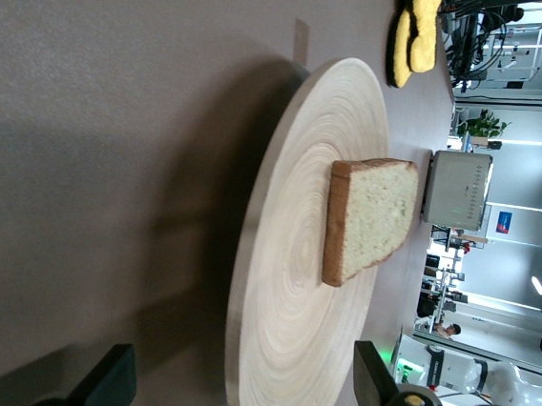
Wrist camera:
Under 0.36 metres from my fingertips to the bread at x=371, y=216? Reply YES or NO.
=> YES
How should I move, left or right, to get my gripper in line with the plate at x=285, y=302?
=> Right
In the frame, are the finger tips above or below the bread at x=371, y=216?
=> Below
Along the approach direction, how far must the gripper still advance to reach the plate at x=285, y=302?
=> 120 millimetres
